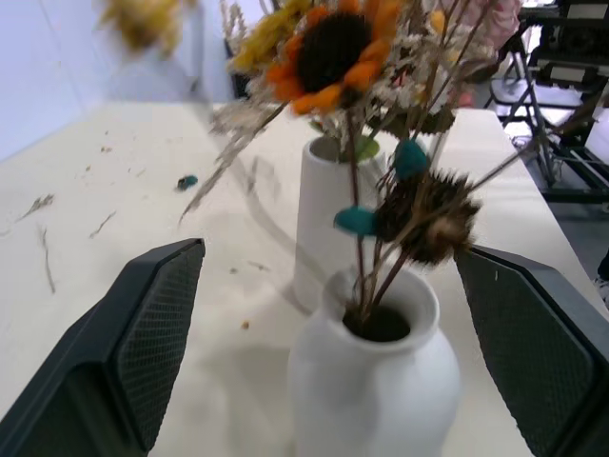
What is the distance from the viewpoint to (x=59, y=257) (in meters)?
0.380

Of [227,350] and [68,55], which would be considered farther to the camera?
[68,55]

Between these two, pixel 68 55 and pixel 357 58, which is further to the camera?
pixel 68 55

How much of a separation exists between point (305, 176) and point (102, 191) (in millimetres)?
354

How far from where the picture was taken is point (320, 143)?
0.254 metres

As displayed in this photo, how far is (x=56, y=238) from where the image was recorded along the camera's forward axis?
405 mm

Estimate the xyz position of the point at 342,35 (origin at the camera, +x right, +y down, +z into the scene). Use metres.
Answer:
(0.012, -0.063, 0.120)

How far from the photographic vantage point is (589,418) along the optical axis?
0.060 meters

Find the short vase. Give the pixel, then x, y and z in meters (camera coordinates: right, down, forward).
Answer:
(375, 381), at (0.028, 0.059, 0.147)

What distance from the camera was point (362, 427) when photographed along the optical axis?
148 mm

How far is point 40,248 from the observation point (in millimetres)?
394

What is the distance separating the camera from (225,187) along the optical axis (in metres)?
0.470

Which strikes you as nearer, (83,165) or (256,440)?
(256,440)

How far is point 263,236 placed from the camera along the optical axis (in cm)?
38.8

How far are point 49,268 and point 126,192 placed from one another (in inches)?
5.62

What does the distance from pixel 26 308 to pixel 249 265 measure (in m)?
0.198

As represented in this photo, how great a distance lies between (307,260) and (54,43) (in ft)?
2.032

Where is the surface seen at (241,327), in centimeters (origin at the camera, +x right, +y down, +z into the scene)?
(-4.9, 7.7, 29.8)
